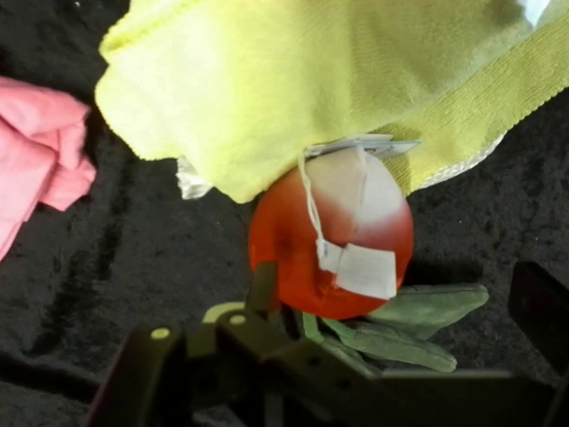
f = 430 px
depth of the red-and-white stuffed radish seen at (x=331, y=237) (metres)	0.180
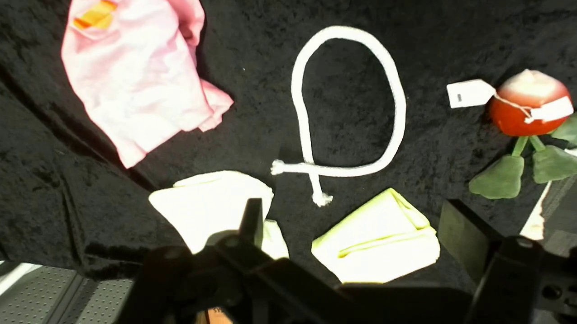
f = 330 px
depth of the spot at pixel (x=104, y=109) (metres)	0.463
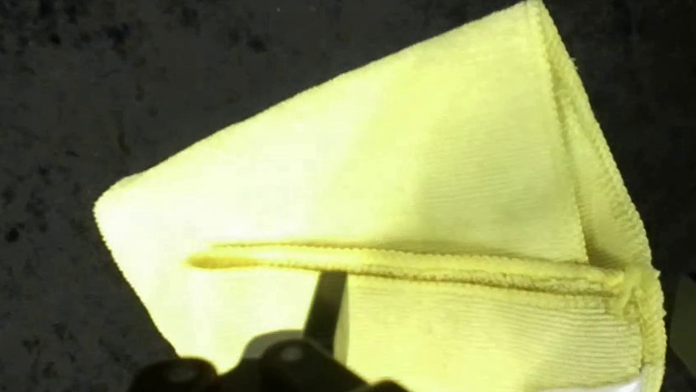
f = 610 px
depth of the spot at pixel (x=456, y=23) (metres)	0.198
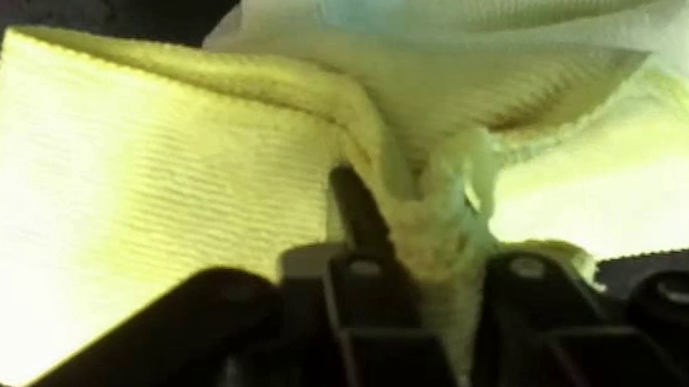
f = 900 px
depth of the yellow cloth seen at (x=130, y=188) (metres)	0.176
